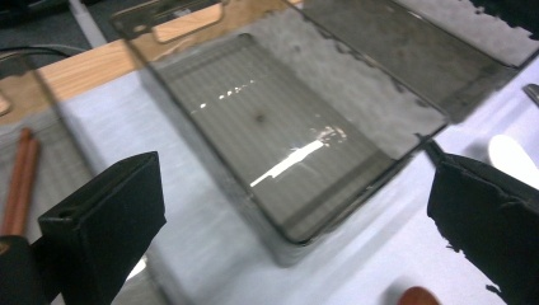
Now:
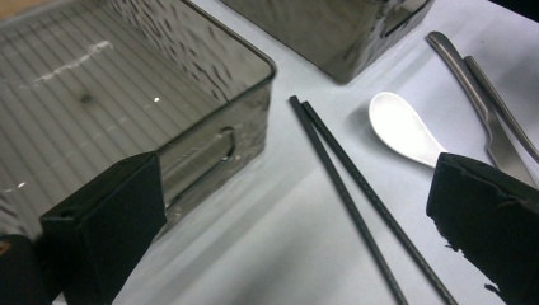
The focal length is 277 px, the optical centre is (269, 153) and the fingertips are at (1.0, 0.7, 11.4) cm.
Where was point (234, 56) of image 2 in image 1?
[402, 103]
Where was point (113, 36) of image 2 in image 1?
[268, 68]
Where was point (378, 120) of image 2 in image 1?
[496, 158]
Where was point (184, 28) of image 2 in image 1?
[354, 77]
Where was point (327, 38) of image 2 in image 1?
[450, 87]
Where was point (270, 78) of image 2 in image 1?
[442, 128]
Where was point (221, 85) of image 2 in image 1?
[371, 119]
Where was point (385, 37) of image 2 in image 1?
[498, 89]
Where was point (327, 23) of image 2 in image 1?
[454, 76]
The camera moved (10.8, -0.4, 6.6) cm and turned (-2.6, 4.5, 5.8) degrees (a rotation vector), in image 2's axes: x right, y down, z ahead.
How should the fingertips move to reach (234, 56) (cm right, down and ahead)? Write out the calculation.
Same point in image 1: (402, 103)
Lens distortion: small
Without the rotation = (402, 103) rotated by (2.6, -4.5, -5.8) degrees = (371, 80)
Shift in x = 371 - 234 = 137 px
Pixels from centre = 371 - 269 = 102 px
Depth = (focal length × move right - pixels from centre × move ahead) / shift = (277 × 10.8 - 102 × 6.6) / 137 = (2991.6 - 673.2) / 137 = 2318.4 / 137 = 16.9 cm
Right of the camera = (x - centre x) × depth / focal length = (234 - 269) × 16.9 / 277 = -2.1 cm
Down from the camera = (y - centre y) × depth / focal length = (56 - 153) × 16.9 / 277 = -5.9 cm
From the fingertips = (right, down, depth) - fingertips = (-2.1, -5.9, 16.9) - (1.0, 0.7, 11.4) = (-3.1, -6.6, 5.5) cm
Would the fingertips close on that exact spot? no
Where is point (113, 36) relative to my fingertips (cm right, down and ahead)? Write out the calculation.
Same point in image 1: (268, 68)
Lens distortion: small
Without the rotation = (268, 68) rotated by (2.6, -4.5, -5.8) degrees = (237, 55)
Shift in x = 237 - 113 = 124 px
Pixels from centre = 237 - 269 = -32 px
Depth = (focal length × move right - pixels from centre × move ahead) / shift = (277 × 10.8 - (-32) × 6.6) / 124 = (2991.6 - (-211.2)) / 124 = 3202.8 / 124 = 25.8 cm
Right of the camera ≈ -14.7 cm
Down from the camera ≈ -11.0 cm
From the fingertips = (right, down, depth) - fingertips = (-14.7, -11.0, 25.8) - (1.0, 0.7, 11.4) = (-15.7, -11.7, 14.4) cm
Would the fingertips close on that exact spot? no
